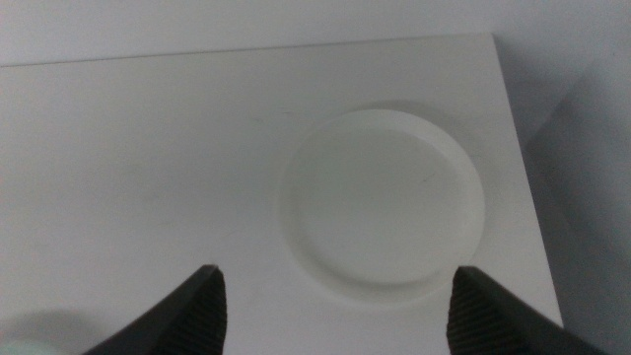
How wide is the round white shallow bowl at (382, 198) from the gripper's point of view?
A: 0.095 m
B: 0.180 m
B
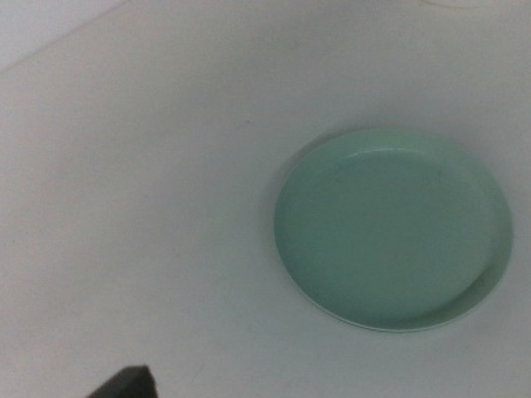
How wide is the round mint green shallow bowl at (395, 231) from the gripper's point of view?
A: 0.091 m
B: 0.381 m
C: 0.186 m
C
